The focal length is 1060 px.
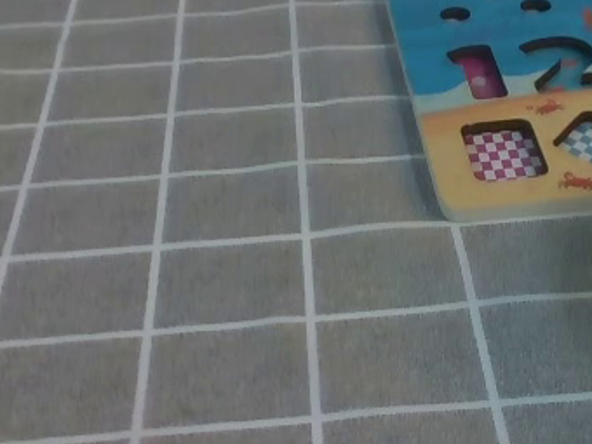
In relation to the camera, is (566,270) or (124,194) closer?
(566,270)

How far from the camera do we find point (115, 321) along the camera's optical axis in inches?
13.27

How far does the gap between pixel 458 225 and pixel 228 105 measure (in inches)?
4.93

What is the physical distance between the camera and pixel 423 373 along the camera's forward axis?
0.996 ft

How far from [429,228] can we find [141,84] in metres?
0.16

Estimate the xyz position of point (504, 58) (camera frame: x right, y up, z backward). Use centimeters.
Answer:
(8.6, 6.8, -43.9)

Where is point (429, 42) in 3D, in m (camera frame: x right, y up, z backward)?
(0.057, 0.076, -0.455)

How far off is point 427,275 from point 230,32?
196 mm

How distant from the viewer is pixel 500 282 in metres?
0.33

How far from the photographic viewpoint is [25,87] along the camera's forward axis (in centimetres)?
46.4

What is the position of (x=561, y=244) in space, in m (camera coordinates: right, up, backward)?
(0.086, -0.007, -0.341)

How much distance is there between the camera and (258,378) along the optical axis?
0.31 metres

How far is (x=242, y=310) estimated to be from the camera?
334mm

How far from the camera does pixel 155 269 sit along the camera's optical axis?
35.6 cm

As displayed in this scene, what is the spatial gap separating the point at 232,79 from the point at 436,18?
0.313 ft

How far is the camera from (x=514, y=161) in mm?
378

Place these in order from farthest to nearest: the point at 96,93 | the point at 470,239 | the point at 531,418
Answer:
the point at 96,93, the point at 470,239, the point at 531,418

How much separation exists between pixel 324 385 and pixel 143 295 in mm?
75

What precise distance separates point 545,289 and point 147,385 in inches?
4.93

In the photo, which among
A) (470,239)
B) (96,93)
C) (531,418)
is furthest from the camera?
(96,93)

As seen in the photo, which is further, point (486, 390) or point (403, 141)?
point (403, 141)

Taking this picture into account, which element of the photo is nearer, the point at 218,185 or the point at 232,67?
the point at 218,185

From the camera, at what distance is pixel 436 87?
1.393ft
